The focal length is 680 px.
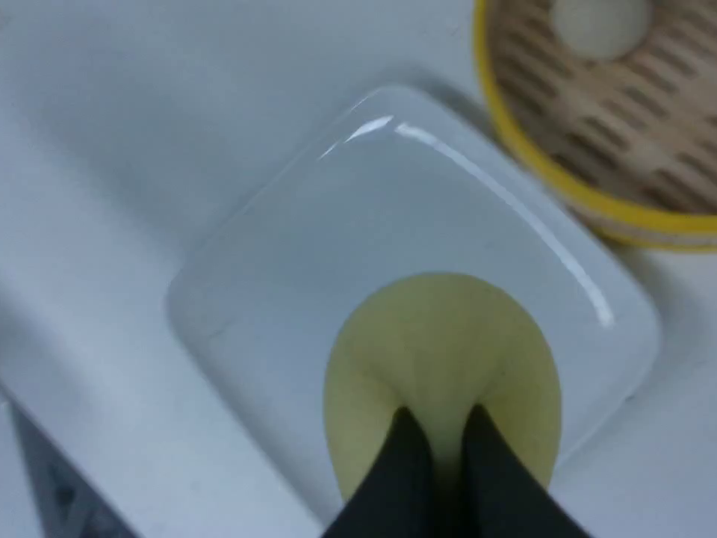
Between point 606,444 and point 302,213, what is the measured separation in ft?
0.771

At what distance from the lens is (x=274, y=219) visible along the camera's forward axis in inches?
17.95

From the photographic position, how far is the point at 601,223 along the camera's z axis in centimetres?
35.4

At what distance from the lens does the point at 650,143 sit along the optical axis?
0.354 meters

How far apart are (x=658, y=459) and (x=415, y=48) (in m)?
0.293

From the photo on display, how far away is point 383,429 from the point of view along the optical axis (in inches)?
4.45

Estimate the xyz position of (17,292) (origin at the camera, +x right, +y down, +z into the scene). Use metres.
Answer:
(-0.250, 0.018, 0.524)

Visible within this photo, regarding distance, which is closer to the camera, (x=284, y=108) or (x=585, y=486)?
(x=585, y=486)

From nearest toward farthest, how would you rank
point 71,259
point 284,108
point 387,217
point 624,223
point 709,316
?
1. point 624,223
2. point 709,316
3. point 387,217
4. point 284,108
5. point 71,259

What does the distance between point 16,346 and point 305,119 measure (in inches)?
10.60

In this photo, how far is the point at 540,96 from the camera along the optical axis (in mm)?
379

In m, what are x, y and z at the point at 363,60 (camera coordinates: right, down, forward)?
(0.004, -0.140, 0.461)

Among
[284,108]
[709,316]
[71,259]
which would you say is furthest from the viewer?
[71,259]

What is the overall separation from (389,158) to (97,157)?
230mm

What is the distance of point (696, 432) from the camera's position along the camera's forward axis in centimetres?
34.8

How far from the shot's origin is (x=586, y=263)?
0.370m

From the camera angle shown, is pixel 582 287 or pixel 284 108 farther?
pixel 284 108

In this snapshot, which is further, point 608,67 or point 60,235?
point 60,235

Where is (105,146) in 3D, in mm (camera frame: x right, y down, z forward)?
(-185, -90, 520)

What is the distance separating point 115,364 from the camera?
484 mm

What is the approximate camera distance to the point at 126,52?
530mm

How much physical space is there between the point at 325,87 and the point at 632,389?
0.911 feet

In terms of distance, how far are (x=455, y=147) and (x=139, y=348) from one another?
0.835ft
